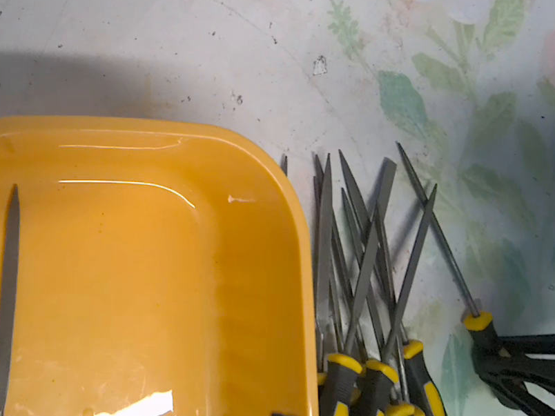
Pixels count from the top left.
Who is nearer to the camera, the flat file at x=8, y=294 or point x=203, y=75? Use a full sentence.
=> Between the flat file at x=8, y=294 and point x=203, y=75, the one that comes first in depth is the flat file at x=8, y=294.
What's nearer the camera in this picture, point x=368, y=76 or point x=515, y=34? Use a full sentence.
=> In the comparison between point x=368, y=76 and point x=515, y=34, the closer to the camera is point x=368, y=76.
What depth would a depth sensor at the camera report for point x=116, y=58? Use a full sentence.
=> Point x=116, y=58 sits 225 millimeters from the camera.
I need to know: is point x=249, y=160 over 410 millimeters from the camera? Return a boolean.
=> False
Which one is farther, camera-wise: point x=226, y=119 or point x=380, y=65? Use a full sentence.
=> Given point x=226, y=119 and point x=380, y=65, the farther one from the lens is point x=380, y=65.
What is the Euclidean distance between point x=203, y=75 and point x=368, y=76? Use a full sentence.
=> The distance from point x=203, y=75 to point x=368, y=76 is 115 millimeters.
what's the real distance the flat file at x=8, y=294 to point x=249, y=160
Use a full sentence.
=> The distance from the flat file at x=8, y=294 to point x=249, y=160 is 123 millimeters.
